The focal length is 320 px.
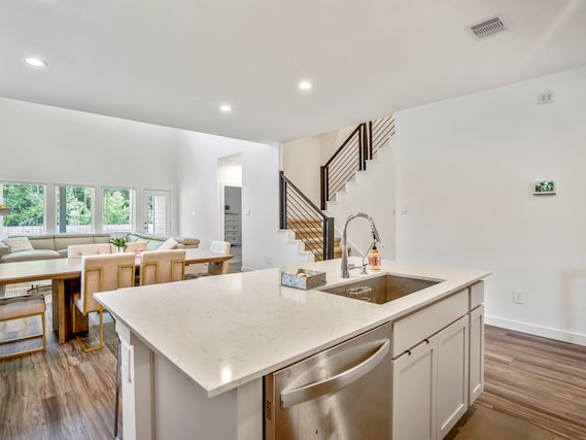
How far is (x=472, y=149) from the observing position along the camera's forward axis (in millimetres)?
3537

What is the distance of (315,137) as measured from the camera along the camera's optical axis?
23.4 feet

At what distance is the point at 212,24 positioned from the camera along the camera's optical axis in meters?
2.16

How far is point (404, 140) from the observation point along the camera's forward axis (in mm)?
4085

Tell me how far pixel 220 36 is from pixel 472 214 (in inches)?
119

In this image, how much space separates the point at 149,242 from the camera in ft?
21.6

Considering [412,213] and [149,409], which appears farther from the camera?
[412,213]

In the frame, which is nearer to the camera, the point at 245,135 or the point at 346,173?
the point at 245,135

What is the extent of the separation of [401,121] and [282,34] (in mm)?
2299

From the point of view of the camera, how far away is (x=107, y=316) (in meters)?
3.89

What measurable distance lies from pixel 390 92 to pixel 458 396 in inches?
110

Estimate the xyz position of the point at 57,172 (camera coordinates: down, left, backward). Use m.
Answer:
(-1.09, 5.42, -7.25)

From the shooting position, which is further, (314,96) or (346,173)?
(346,173)

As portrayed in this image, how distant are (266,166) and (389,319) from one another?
201 inches

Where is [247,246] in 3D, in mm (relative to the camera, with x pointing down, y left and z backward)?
(533, 907, -6406)

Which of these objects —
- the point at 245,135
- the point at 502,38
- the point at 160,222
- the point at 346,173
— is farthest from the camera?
the point at 160,222

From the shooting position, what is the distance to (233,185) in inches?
320

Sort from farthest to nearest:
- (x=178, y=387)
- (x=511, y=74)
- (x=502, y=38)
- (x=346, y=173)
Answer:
1. (x=346, y=173)
2. (x=511, y=74)
3. (x=502, y=38)
4. (x=178, y=387)

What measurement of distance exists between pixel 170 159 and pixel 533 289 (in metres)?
8.50

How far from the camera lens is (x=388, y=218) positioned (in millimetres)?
5243

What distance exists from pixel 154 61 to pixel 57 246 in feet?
20.1

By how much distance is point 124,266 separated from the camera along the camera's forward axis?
3.05m

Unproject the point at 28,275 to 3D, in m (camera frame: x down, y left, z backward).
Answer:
(0.49, 2.35, -2.79)
